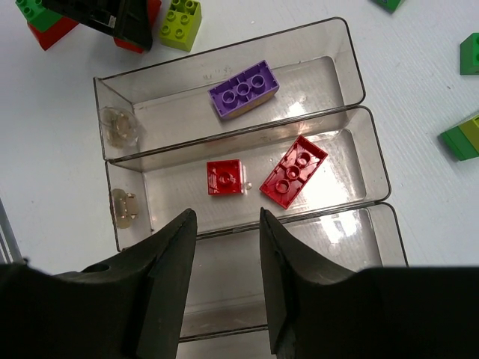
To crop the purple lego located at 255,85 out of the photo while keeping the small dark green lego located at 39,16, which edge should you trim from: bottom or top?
bottom
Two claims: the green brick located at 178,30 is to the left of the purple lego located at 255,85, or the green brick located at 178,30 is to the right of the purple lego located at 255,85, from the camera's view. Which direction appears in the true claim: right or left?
left
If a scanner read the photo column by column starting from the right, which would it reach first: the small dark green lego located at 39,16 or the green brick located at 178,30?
the green brick
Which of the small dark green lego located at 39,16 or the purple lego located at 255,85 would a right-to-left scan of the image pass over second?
the small dark green lego
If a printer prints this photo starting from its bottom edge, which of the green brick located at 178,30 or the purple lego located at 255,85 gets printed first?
the purple lego
